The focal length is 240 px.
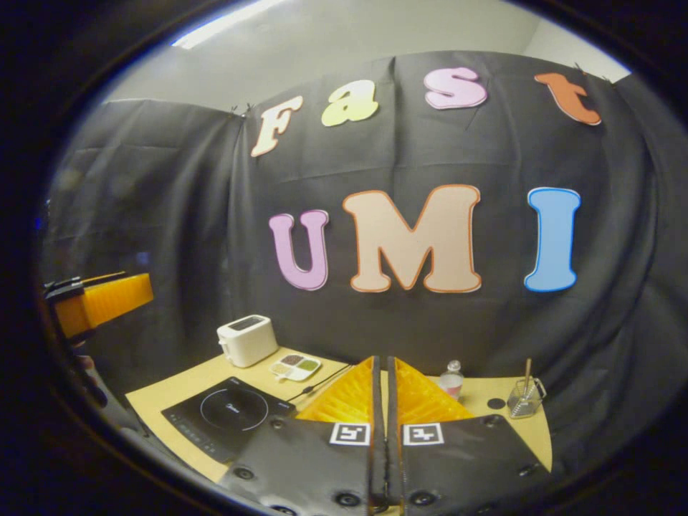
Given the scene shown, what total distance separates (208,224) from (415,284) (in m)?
0.909

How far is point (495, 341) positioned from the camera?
0.487 m

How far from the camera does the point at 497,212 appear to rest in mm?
445

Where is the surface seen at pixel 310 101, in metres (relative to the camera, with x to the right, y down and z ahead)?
(-0.174, -0.726, 0.731)

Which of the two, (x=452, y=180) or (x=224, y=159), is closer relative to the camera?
(x=452, y=180)

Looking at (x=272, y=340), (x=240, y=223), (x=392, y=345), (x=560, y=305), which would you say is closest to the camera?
(x=560, y=305)

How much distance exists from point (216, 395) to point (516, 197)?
0.964m

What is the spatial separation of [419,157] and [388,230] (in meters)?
0.241

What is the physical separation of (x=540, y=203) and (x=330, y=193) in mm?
588

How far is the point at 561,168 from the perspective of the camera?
0.330m

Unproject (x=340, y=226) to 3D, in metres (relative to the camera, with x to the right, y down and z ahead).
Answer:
(-0.013, -0.104, 0.669)

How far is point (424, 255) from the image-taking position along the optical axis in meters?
0.549

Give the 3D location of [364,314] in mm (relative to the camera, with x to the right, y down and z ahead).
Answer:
(58, 192, 669)

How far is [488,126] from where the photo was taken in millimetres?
419

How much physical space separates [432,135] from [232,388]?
95.8 cm

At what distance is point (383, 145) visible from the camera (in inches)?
22.70

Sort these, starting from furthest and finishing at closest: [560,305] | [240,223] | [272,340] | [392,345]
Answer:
[240,223]
[272,340]
[392,345]
[560,305]

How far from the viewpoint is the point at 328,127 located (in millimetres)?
677

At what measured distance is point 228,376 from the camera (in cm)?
62.5

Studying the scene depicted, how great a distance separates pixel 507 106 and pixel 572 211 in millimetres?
379

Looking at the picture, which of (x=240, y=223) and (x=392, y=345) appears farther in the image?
(x=240, y=223)

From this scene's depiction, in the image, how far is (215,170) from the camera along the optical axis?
35.72 inches
